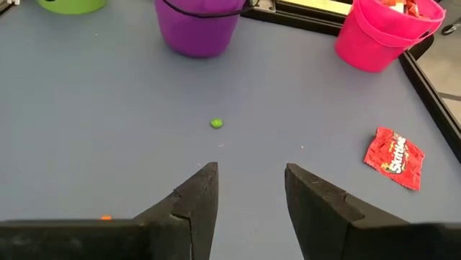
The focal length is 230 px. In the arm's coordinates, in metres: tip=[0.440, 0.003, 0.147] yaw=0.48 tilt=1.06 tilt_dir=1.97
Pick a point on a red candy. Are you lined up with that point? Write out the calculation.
Red candy: at (394, 156)
Where the gripper would land if it went straight down: (220, 249)
Gap right in the image ≈ 0.237 m
Gap up in the image ≈ 0.124 m
Image right, in the arm's axes = (cos(yaw), sin(yaw)) = (cos(0.48), sin(0.48)) = (0.887, 0.462)
Image up, in the arm's axes = (-sin(yaw), cos(yaw)) = (-0.462, 0.887)
Move = gap right * image right + gap up * image up = 0.237 * (0.887, 0.462) + 0.124 * (-0.462, 0.887) = (0.153, 0.219) m
New position = tip + move = (0.440, 0.003) + (0.153, 0.219) = (0.593, 0.222) m
Length of the move = sqrt(0.153^2 + 0.219^2) = 0.267 m
Lined up (within 0.02 m)? 0.267 >= 0.02, so no
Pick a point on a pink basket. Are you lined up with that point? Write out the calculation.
Pink basket: at (370, 44)
Where the gripper would land if it went straight down: (220, 249)
Gap right in the image ≈ 0.246 m
Gap up in the image ≈ 0.322 m
Image right, in the arm's axes = (cos(yaw), sin(yaw)) = (cos(0.48), sin(0.48)) = (0.887, 0.462)
Image up, in the arm's axes = (-sin(yaw), cos(yaw)) = (-0.462, 0.887)
Move = gap right * image right + gap up * image up = 0.246 * (0.887, 0.462) + 0.322 * (-0.462, 0.887) = (0.069, 0.399) m
New position = tip + move = (0.440, 0.003) + (0.069, 0.399) = (0.509, 0.402) m
Length of the move = sqrt(0.069^2 + 0.399^2) = 0.405 m
Lined up (within 0.02 m)? 0.405 >= 0.02, so no
